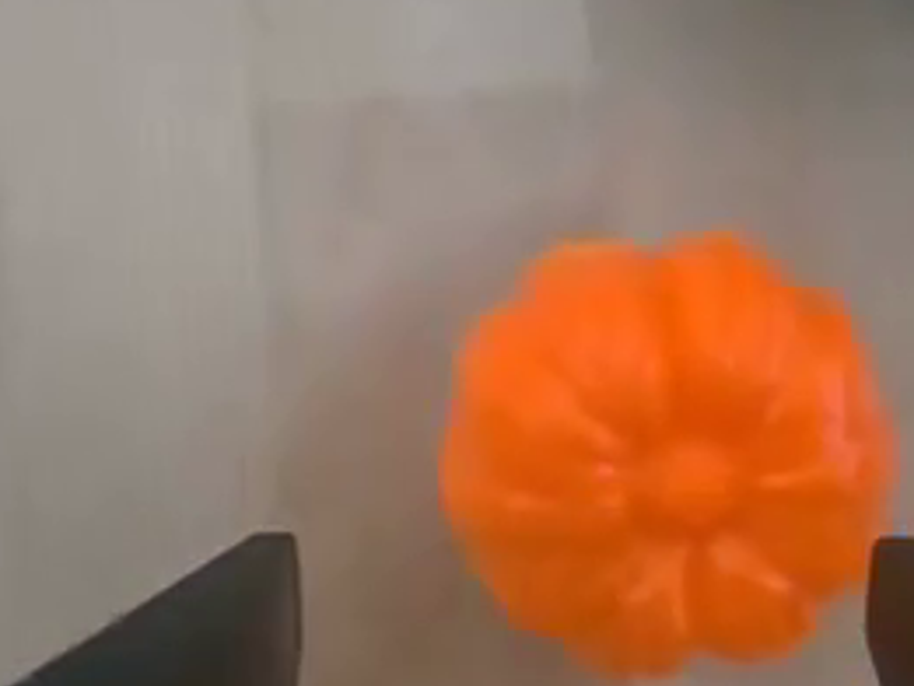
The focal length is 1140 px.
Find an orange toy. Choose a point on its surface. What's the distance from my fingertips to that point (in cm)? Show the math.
Where the fingertips would meet: at (569, 603), depth ≈ 10.9 cm
Orange toy: at (674, 435), depth ≈ 12.2 cm
Ahead = object depth - fingertip depth = 12.2 - 10.9 = 1.3 cm
Right of the fingertips ≈ 1.3 cm
Down from the fingertips ≈ -1.6 cm
Straight-line distance = √(ahead² + right² + down²) = √(1.3² + 1.3² + (-1.6)²) = 2.4 cm
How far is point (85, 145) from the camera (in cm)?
15.8
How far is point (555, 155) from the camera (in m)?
0.159
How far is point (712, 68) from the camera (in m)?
0.159
